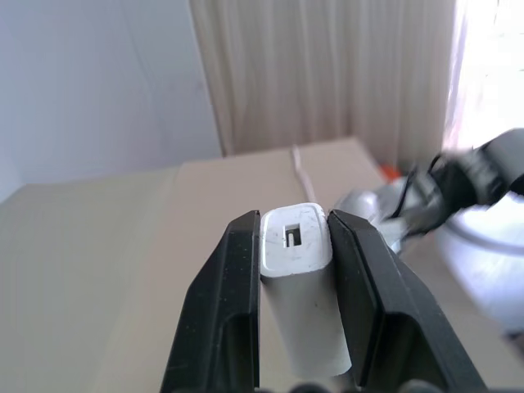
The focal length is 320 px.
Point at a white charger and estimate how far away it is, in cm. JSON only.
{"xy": [302, 282], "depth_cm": 8.2}
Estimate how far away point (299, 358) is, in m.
0.097
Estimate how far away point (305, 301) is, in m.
0.086
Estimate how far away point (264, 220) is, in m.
0.102
